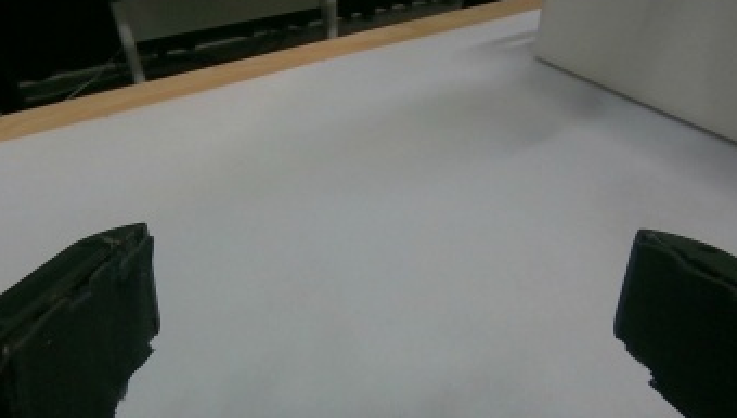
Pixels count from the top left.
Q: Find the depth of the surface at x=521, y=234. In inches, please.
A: 10.5 inches
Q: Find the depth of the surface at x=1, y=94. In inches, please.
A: 52.3 inches
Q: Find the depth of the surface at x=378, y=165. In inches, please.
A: 12.5 inches
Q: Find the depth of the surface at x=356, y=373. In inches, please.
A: 7.7 inches
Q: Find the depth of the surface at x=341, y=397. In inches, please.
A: 7.4 inches
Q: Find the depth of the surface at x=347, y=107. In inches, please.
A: 15.0 inches
